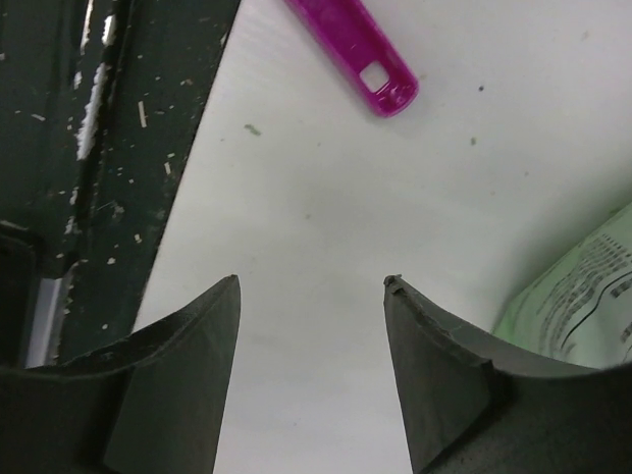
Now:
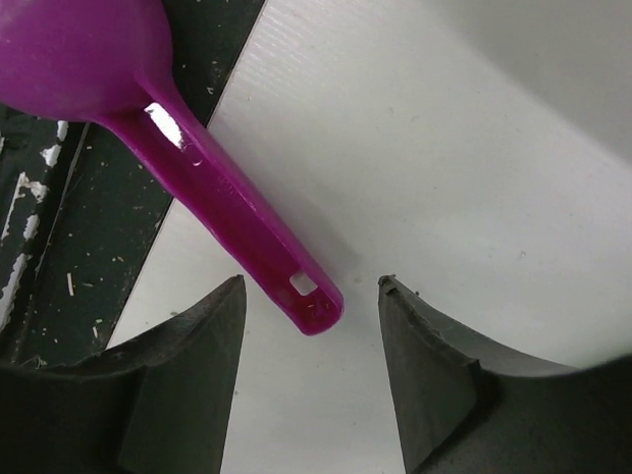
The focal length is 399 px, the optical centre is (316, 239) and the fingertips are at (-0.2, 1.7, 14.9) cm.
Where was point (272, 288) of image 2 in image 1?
[347, 74]
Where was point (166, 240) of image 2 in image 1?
[231, 57]
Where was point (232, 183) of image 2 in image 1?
out of view
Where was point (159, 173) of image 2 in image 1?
out of view
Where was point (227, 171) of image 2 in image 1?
out of view
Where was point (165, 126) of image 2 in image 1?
out of view
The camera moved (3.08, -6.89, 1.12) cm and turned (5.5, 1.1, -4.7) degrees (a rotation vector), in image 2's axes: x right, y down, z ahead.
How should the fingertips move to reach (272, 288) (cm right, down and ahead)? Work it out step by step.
Match in image 1: (347, 74)
Lens distortion: small
Corrected for the turn = (347, 74) rotated by (-5.5, -1.1, 4.7) degrees = (350, 120)
Disparity in y = 120 - 288 = -168 px
Pixels from centre = 120 - 239 = -119 px
Depth = (focal length * move down - pixels from centre * move ahead) / disparity = (399 * (-6.89) - (-119) * 1.12) / (-168) = (-2749.11 - (-133.28)) / (-168) = -2615.83 / (-168) = 15.6 cm
Right of the camera = (x - centre x) * depth / focal length = (272 - 316) * 15.6 / 399 = -1.7 cm
Down from the camera = (y - centre y) * depth / focal length = (288 - 239) * 15.6 / 399 = 1.9 cm
Offset = (right, down, depth) - fingertips = (-1.7, 1.9, 15.6) - (-0.2, 1.7, 14.9) = (-1.5, 0.2, 0.7) cm
Between the fingers? yes
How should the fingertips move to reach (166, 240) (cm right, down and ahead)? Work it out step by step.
Match in image 1: (231, 57)
Lens distortion: small
Corrected for the turn = (231, 57) rotated by (-5.5, -1.1, 4.7) degrees = (240, 95)
Disparity in y = 95 - 240 = -145 px
Pixels from centre = 95 - 239 = -144 px
Depth = (focal length * move down - pixels from centre * move ahead) / disparity = (399 * (-6.89) - (-144) * 1.12) / (-145) = (-2749.11 - (-161.28)) / (-145) = -2587.83 / (-145) = 17.8 cm
Right of the camera = (x - centre x) * depth / focal length = (166 - 316) * 17.8 / 399 = -6.7 cm
Down from the camera = (y - centre y) * depth / focal length = (240 - 239) * 17.8 / 399 = 0.0 cm
Offset = (right, down, depth) - fingertips = (-6.7, 0.0, 17.8) - (-0.2, 1.7, 14.9) = (-6.5, -1.7, 2.9) cm
Between the fingers? no
